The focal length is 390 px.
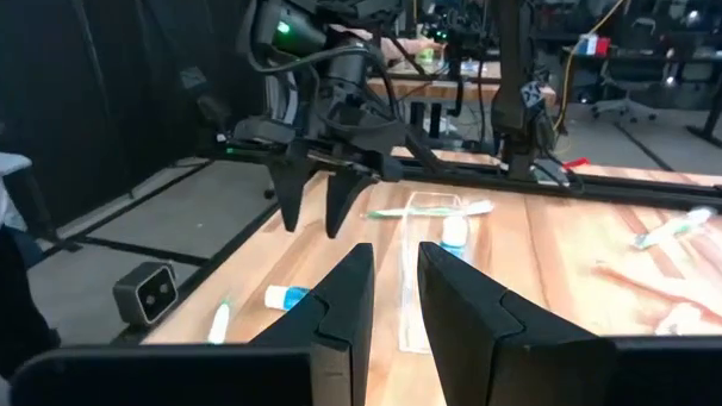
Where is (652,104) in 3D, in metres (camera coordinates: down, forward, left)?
(-1.010, 3.892, -2.975)

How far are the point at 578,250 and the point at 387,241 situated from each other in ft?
0.814

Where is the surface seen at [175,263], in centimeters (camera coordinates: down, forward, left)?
(29.3, 189.1, 89.6)

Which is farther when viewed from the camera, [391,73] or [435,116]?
[435,116]

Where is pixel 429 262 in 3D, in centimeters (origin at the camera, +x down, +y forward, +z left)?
(1.5, 9.9, -1.7)

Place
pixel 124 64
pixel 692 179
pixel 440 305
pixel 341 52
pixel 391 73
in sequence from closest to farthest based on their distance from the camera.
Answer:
pixel 440 305 → pixel 341 52 → pixel 692 179 → pixel 391 73 → pixel 124 64

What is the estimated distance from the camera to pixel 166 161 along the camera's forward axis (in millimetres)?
2877

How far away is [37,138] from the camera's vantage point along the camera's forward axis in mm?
1989

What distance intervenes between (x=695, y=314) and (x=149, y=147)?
299.1 centimetres

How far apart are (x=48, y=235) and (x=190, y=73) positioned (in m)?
1.933

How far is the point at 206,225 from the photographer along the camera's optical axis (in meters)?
2.235

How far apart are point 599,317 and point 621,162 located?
309.2 centimetres

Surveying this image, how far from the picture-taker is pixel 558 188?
25.27 inches

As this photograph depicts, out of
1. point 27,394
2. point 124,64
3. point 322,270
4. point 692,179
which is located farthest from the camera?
point 124,64

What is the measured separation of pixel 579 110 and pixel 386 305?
4466mm

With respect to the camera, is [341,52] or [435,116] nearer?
[341,52]

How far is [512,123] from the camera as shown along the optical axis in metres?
0.607

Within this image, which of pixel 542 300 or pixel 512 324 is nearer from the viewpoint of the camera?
pixel 512 324

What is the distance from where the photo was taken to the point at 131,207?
2.435 m

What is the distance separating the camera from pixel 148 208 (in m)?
2.416

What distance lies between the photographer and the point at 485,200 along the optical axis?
2.076 feet

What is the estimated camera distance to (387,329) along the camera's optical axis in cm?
38.1

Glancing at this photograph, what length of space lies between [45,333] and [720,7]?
499.7 cm
